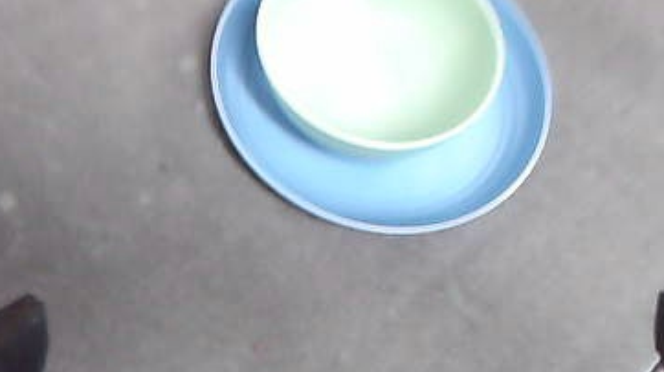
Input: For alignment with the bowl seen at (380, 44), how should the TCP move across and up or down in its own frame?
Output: It's 0.6 in right and 2.7 in down.
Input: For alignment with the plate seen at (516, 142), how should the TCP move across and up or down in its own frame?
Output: You'd move 3.7 in right and 4.5 in down.
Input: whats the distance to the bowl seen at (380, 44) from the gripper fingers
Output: I estimate 15.8 in.
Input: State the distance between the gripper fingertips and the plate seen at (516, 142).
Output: About 14.8 in.
